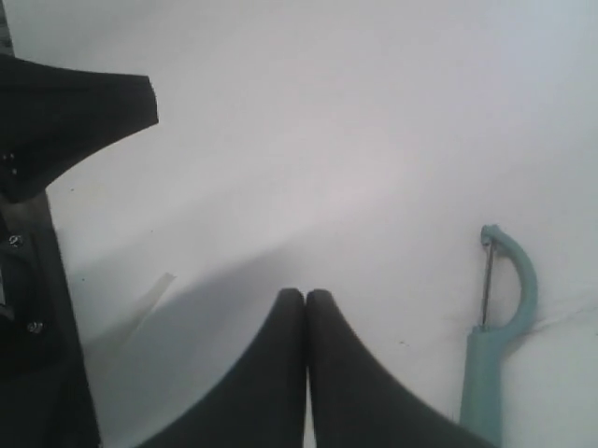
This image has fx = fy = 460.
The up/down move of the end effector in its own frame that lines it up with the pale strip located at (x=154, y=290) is 3.9 in down.
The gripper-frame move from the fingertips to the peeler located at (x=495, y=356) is 4.4 in to the right, 3.8 in down and 4.5 in forward.
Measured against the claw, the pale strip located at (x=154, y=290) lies left.
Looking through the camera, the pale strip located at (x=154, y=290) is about 13.0 in away.
